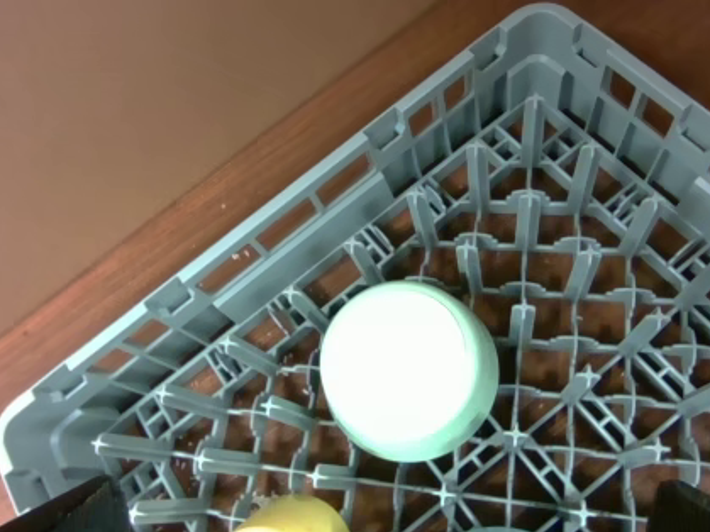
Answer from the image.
Query: Which way is the grey rack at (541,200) from the fingertips, left or right, and how far?
A) left: 11.3 centimeters
B) right: 11.3 centimeters
Result: B
Query: How far ahead of the fingertips is the grey rack, measured along the gripper's pointing direction?
A) 162.6 centimeters
B) 74.0 centimeters
C) 33.7 centimeters
D) 15.3 centimeters
Result: C
